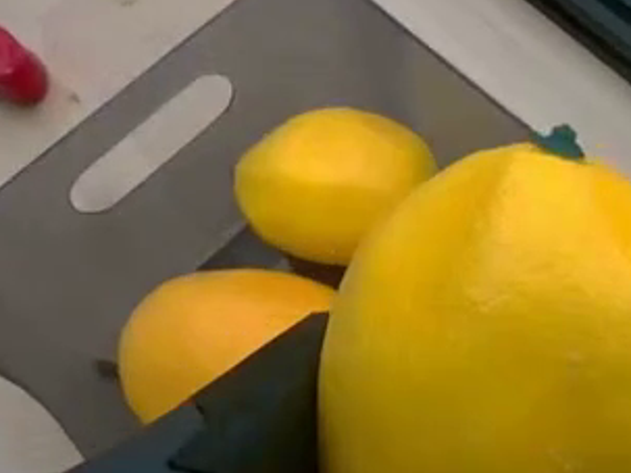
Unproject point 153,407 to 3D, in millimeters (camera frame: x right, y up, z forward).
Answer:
(-41, -44, 184)

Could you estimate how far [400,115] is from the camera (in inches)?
8.53

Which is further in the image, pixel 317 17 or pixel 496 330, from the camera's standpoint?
pixel 317 17

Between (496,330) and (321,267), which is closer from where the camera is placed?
(496,330)

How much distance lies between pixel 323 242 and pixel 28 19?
0.202 m

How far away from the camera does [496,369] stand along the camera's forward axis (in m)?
0.069

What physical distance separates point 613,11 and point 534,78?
39mm

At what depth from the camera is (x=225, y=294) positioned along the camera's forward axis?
0.613 ft

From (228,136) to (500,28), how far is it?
12.2 centimetres

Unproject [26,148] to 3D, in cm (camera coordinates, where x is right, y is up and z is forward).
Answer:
(-11.6, 3.6, 29.6)

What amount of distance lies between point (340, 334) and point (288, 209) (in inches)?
4.78

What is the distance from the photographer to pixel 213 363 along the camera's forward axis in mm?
178

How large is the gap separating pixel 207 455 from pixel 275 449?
0.011m

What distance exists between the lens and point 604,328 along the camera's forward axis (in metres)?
0.069

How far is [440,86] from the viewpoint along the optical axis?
20.7 cm

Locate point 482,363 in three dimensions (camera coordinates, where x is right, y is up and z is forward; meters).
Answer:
(0.018, -0.014, 0.070)

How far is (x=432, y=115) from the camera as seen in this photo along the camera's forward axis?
0.212 meters

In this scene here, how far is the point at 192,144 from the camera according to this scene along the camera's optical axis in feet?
0.702

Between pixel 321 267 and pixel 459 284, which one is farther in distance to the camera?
pixel 321 267

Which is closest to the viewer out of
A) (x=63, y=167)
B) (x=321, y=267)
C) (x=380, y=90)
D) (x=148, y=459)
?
(x=148, y=459)

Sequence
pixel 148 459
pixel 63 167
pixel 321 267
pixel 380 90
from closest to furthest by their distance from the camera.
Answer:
1. pixel 148 459
2. pixel 63 167
3. pixel 380 90
4. pixel 321 267

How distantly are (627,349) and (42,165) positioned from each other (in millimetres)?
164

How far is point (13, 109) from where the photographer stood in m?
0.307
